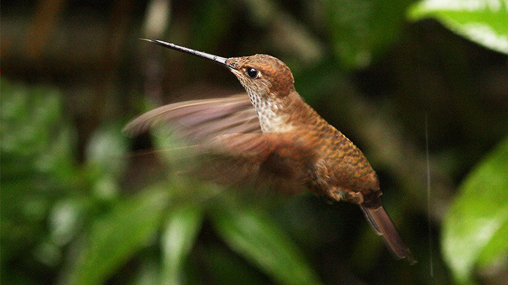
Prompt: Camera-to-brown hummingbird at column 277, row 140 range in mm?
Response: 261 millimetres, roughly.

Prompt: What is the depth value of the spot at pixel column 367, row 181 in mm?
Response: The camera is 295 millimetres from the spot at pixel column 367, row 181.

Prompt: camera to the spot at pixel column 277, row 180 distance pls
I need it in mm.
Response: 285 millimetres from the camera.

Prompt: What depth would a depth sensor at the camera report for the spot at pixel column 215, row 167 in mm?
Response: 271 millimetres or so.

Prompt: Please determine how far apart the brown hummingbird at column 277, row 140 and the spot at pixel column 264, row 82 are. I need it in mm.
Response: Roughly 18 millimetres.

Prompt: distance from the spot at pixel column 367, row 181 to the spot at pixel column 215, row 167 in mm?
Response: Roughly 58 millimetres.

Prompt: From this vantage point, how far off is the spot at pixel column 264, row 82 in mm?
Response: Depth: 258 millimetres.

